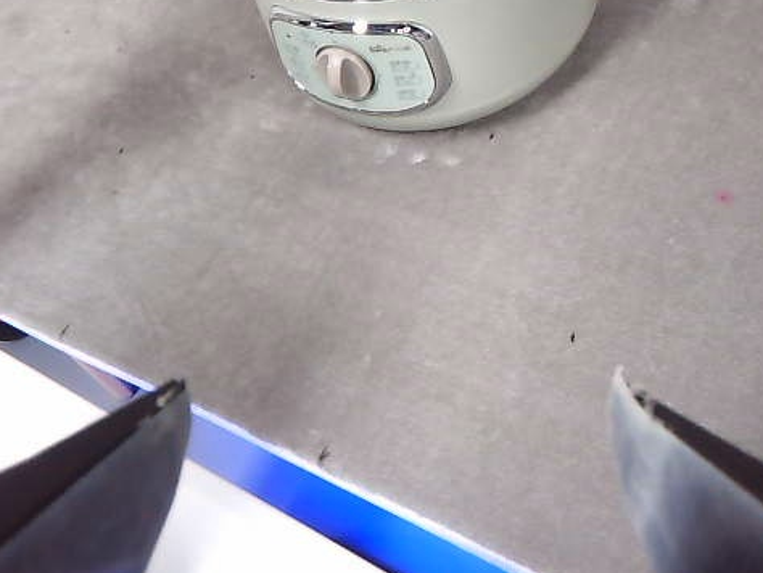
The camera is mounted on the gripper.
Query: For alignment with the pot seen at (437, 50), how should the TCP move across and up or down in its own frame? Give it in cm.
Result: Move the gripper 1.5 centimeters right and 3.1 centimeters up.
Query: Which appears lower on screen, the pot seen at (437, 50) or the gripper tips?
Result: The gripper tips are lower in the camera image.
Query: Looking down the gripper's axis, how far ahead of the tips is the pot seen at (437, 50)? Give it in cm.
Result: 34.8 centimeters in the pointing direction.
